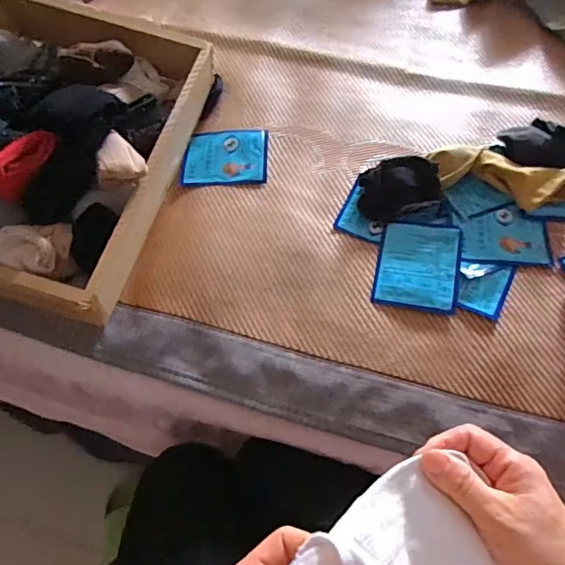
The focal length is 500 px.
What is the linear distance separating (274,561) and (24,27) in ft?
2.237

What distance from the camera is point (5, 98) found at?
55.4 cm

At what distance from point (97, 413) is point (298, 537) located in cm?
40.1

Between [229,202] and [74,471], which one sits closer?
[229,202]

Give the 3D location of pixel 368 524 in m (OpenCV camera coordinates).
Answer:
(0.054, 0.151, 0.314)

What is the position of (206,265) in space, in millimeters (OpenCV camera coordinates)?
(-88, -20, 576)

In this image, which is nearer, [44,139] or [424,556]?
[424,556]

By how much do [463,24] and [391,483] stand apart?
0.698 m

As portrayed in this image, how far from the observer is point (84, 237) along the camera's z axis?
542mm

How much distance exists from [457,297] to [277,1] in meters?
0.557

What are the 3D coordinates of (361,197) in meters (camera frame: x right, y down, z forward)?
(0.093, -0.101, 0.595)

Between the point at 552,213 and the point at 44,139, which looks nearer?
the point at 44,139

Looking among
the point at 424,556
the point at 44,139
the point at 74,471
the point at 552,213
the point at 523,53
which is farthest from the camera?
the point at 74,471

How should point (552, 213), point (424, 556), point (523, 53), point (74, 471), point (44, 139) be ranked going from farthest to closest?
1. point (74, 471)
2. point (523, 53)
3. point (552, 213)
4. point (44, 139)
5. point (424, 556)

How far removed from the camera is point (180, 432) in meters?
0.633

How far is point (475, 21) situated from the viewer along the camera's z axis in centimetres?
76.1

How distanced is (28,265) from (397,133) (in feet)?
1.537

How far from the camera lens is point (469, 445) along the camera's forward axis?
13.54 inches

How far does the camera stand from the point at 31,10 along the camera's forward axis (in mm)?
633

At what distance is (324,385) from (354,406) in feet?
0.115

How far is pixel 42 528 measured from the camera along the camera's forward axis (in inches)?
38.55

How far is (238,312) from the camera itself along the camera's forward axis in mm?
552

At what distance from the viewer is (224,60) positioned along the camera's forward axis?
0.714 metres
